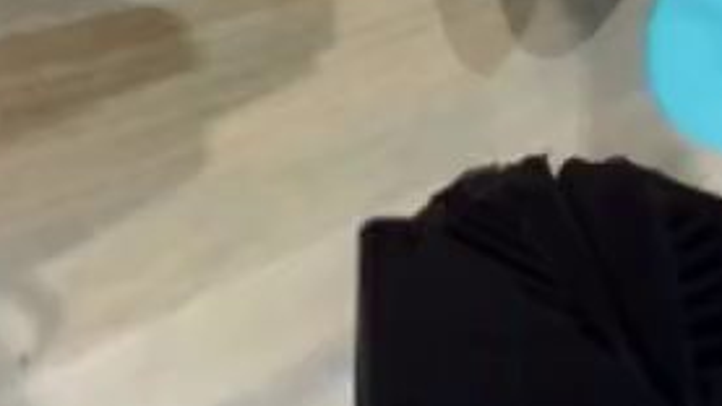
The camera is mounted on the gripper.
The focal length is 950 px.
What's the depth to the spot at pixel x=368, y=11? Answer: ~26.0 cm
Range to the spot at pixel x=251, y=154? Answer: ~25.4 cm
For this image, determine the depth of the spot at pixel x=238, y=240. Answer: ~26.8 cm
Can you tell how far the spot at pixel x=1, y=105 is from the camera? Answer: ~19.2 cm
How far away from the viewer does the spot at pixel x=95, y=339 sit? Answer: ~24.6 cm
